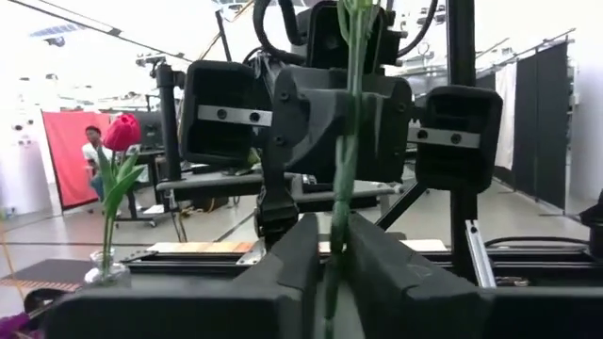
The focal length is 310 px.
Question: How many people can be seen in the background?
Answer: One

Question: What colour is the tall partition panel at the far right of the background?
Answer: Dark grey or black

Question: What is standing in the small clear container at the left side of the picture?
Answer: It is a flower that looks like a tulip, with green leaves.

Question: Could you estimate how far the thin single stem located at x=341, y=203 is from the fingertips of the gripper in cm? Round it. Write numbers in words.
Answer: One centimetre

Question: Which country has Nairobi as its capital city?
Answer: Kenya

